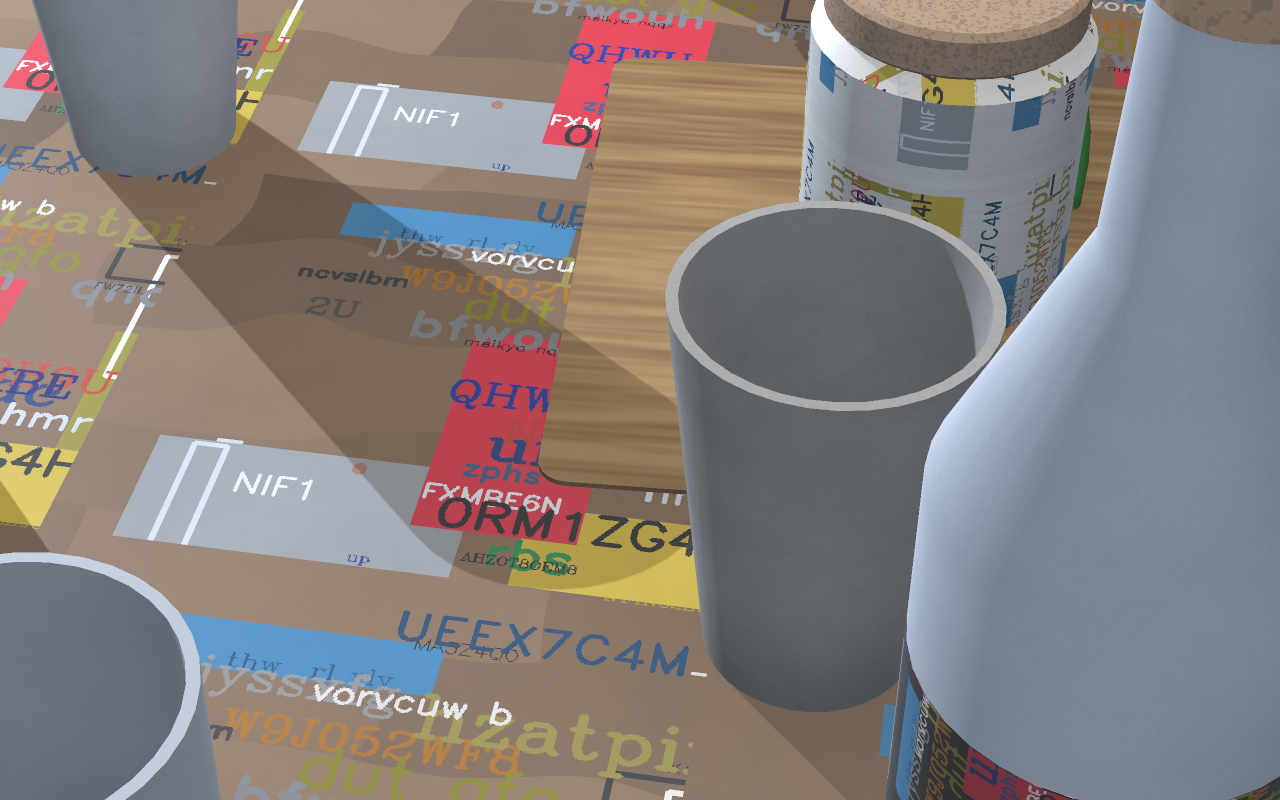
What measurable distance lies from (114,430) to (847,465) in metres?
0.248

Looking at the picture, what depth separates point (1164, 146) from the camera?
1.155 feet

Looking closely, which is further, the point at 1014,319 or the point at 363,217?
the point at 363,217

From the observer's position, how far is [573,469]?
2.260 feet

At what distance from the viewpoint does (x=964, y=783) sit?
42.1 cm

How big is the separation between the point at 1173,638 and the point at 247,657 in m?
0.316

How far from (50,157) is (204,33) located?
0.077 m

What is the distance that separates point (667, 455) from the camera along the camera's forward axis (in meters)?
0.694

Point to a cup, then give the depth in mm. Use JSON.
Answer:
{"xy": [817, 469], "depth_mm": 555}

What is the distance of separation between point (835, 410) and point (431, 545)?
0.166 m

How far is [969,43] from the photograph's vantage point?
0.664m

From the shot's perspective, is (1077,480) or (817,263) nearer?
(1077,480)

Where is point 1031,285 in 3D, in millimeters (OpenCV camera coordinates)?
(117, -34, 726)

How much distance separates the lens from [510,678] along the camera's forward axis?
63.0 cm

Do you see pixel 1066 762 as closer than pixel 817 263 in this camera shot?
Yes

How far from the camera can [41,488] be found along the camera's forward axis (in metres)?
0.683

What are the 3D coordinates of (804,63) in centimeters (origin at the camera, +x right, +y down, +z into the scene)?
(5.8, -11.8, 85.5)

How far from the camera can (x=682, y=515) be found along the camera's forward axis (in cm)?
67.7
